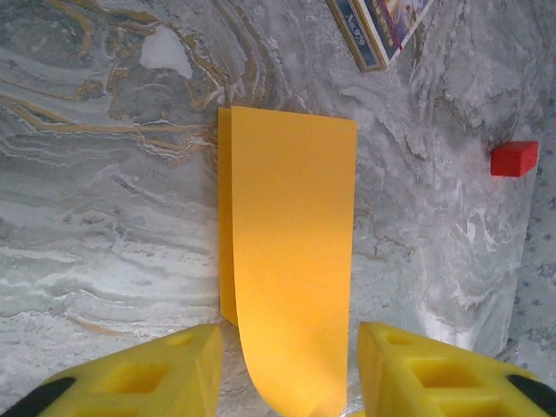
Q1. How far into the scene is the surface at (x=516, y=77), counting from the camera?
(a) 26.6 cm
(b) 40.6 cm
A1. (b)

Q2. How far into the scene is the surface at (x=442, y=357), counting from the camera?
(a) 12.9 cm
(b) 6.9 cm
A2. (b)

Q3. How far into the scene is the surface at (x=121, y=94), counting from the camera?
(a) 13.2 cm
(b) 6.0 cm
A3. (a)

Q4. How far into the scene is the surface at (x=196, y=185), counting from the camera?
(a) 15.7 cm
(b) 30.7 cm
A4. (a)

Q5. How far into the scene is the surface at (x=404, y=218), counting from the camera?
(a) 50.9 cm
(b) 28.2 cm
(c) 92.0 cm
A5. (b)

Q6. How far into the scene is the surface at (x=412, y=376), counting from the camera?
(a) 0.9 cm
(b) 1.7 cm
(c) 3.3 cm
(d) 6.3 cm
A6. (d)

